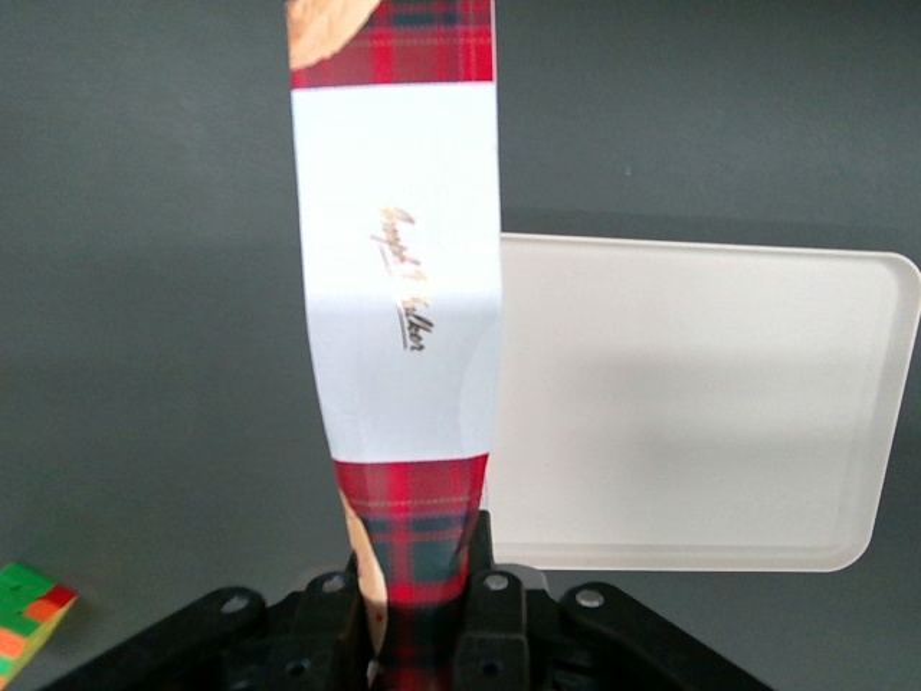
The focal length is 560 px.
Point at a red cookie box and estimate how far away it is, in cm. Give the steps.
Position in the image: (402, 288)
Edges: (309, 346), (498, 342)
Apparent size = sqrt((498 - 309)**2 + (346 - 342)**2) = 189 px
Actual size ~ 3.5 cm
Distance from the camera = focal length * actual size / apparent size = 560 * 3.5 / 189 = 10.4 cm
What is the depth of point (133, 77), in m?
0.380
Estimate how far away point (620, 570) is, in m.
0.472
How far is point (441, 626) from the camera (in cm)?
11.4
